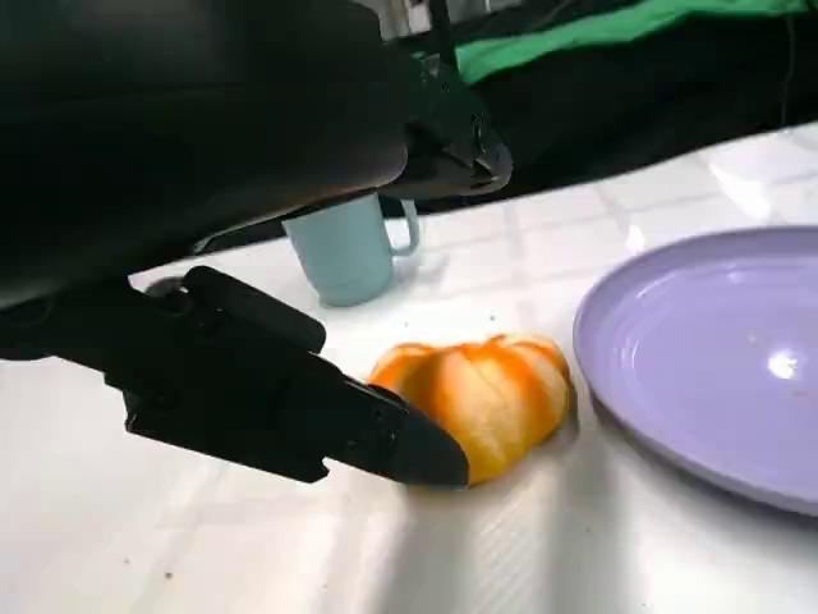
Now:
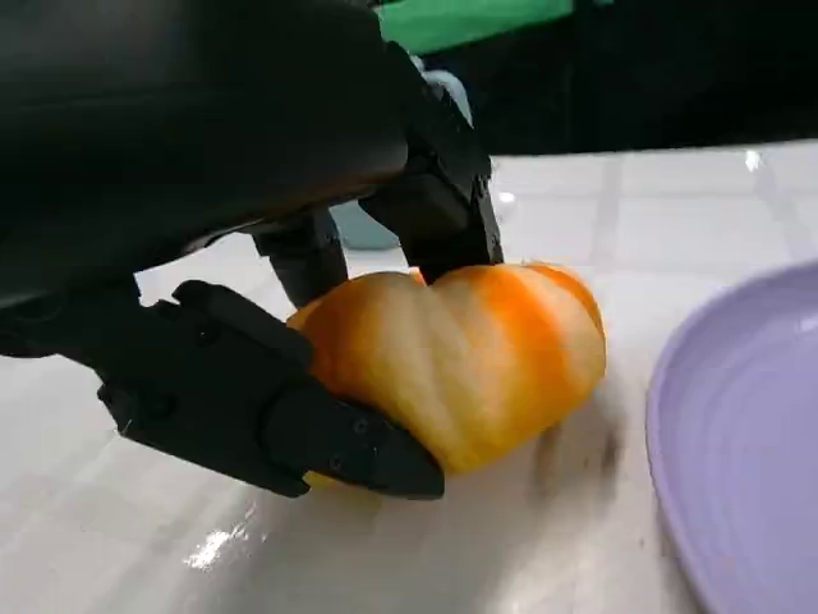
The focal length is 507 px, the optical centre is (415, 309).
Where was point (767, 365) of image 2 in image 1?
[630, 317]
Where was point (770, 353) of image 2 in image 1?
[630, 310]
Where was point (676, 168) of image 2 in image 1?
[552, 204]
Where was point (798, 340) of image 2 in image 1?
[643, 300]
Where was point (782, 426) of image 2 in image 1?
[644, 346]
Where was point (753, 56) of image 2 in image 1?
[584, 109]
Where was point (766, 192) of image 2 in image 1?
[613, 212]
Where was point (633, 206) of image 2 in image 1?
[531, 237]
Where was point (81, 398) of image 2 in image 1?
[178, 455]
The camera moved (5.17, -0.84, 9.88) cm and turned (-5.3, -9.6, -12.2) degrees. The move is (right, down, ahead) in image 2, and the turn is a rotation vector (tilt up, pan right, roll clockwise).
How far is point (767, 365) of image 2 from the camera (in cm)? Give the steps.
In image 1: (630, 317)
Lens distortion: small
Without the rotation = (630, 317) rotated by (5.3, 9.6, 12.2) degrees = (736, 328)
Shift in y = 328 − 365 = -37 px
Pixels from centre = 328 − 309 = 19 px
Depth = (focal length × move down − pixels from centre × move ahead) / shift = (507 × (-0.84) − 19 × 9.88) / (-37) = (-425.88 − 187.72) / (-37) = -613.6 / (-37) = 16.6 cm
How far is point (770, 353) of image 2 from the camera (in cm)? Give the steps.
In image 1: (630, 310)
Lens distortion: small
Without the rotation = (630, 310) rotated by (5.3, 9.6, 12.2) degrees = (738, 320)
Shift in y = 320 − 353 = -33 px
Pixels from centre = 320 − 309 = 11 px
Depth = (focal length × move down − pixels from centre × move ahead) / shift = (507 × (-0.84) − 11 × 9.88) / (-33) = (-425.88 − 108.68) / (-33) = -534.56 / (-33) = 16.2 cm
